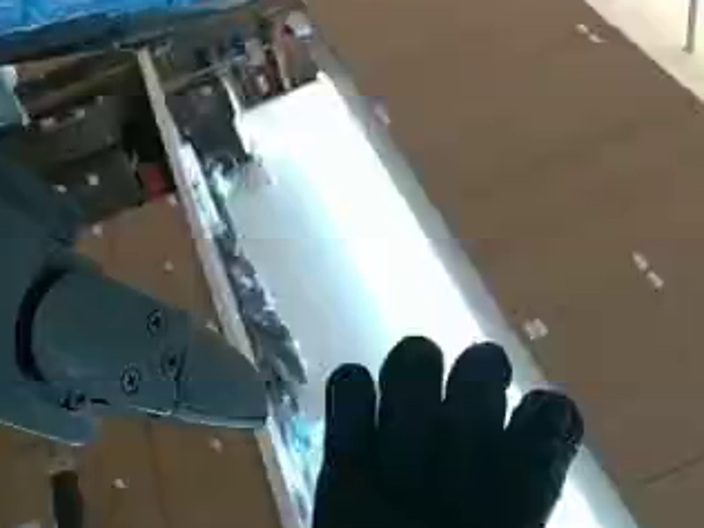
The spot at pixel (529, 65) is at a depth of 2.81 m.
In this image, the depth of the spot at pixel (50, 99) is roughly 3.14 m.
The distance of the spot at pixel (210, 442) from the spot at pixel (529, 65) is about 1.53 m.
